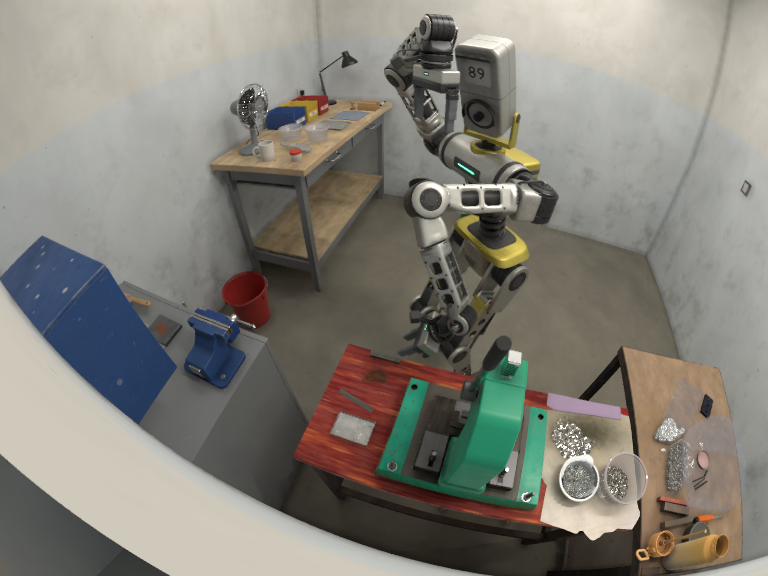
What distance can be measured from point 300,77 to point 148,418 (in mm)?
2475

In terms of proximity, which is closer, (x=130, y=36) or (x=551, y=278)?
(x=130, y=36)

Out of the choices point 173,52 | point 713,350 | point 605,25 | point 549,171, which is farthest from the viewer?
point 549,171

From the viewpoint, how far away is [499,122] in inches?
28.69

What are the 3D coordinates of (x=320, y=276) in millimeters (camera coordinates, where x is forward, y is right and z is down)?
(2115, -406, -73)

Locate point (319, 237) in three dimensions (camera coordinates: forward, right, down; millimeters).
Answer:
(2194, -431, -337)

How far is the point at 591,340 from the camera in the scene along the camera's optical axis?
6.096ft

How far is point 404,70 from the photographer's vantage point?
2.380 feet

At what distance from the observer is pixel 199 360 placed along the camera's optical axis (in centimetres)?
78.3

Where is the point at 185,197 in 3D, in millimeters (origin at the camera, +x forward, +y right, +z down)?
(1547, -1072, -489)

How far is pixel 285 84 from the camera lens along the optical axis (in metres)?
2.053

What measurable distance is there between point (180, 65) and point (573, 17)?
2452 mm

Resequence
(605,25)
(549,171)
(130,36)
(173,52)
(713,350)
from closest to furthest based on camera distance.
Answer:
(130,36) → (173,52) → (713,350) → (605,25) → (549,171)

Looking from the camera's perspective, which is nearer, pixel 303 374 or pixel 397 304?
pixel 303 374

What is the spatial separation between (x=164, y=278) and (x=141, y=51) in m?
1.167

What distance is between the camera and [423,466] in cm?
67.3

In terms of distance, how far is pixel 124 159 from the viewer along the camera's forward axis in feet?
3.623

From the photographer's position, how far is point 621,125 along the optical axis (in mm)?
1888

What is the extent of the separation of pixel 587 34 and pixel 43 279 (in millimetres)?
2922

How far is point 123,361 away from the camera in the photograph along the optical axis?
47.3 centimetres

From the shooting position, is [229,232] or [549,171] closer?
[229,232]

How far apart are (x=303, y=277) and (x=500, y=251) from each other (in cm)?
154.2

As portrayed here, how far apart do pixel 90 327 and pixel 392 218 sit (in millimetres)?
2538
